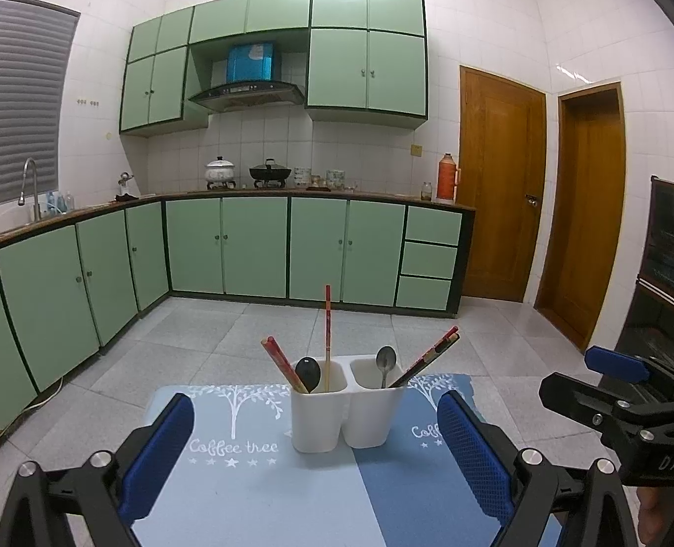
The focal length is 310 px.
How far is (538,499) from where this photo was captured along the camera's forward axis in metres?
0.048

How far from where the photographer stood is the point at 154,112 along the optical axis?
1.758m

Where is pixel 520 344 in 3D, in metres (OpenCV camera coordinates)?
(1.262, 0.443, 1.757)

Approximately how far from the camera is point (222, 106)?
79.23 inches

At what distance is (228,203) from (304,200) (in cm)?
50.0

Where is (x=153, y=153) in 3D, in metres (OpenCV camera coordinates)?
(-1.640, -1.161, 2.266)

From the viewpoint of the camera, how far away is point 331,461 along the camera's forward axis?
0.360 meters

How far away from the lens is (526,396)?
4.043 feet

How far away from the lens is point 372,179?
2.304 m

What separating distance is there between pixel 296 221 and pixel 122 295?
117.3 cm

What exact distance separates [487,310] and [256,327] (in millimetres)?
1785

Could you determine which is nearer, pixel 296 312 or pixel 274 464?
pixel 274 464

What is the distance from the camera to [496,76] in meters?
1.945

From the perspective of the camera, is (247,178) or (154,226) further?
(247,178)

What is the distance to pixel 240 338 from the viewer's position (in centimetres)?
161.5

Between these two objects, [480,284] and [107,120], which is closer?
[107,120]

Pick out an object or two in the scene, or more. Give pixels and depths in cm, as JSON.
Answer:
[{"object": "blue mat", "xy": [266, 524], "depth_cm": 25.2}]

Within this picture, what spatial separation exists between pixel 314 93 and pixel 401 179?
3.133ft
